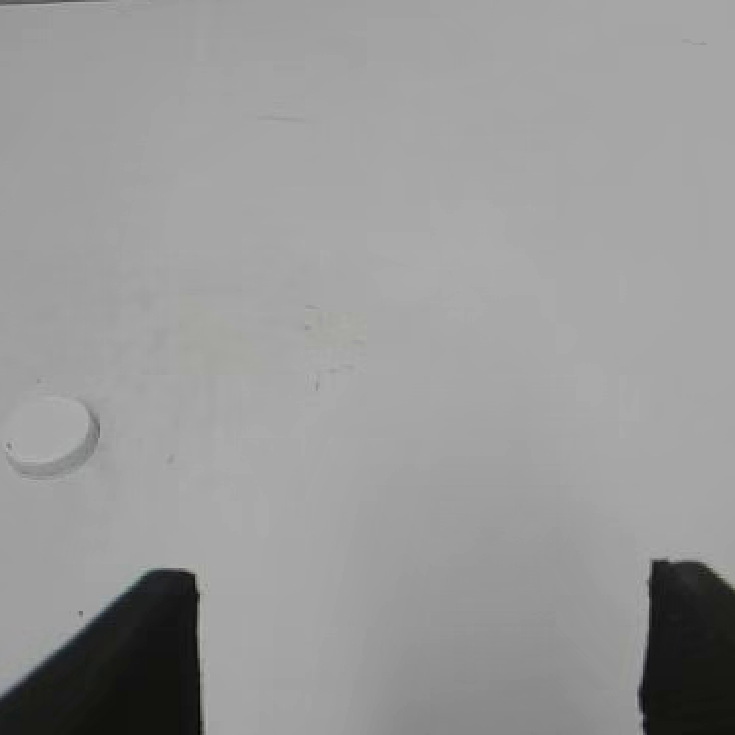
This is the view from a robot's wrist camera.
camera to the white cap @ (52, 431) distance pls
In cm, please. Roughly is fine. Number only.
43
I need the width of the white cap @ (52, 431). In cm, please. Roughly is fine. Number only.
4
